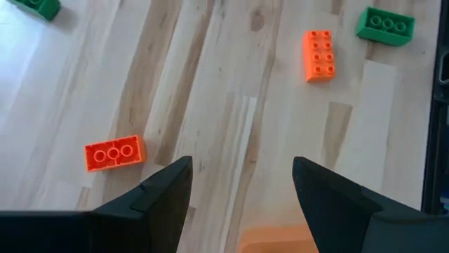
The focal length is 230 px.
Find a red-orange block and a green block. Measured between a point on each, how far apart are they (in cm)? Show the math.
Red-orange block: at (113, 154), depth ≈ 26.7 cm
Green block: at (384, 27), depth ≈ 29.4 cm
Offset across the image ≈ 37.7 cm
Depth offset = 29.4 − 26.7 = 2.7 cm
Straight-line distance = √(offset across the image² + depth offset²) = √(37.7² + 2.7²) = 37.8 cm
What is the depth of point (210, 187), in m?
0.283
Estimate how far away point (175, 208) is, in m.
0.079
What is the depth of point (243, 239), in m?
0.273
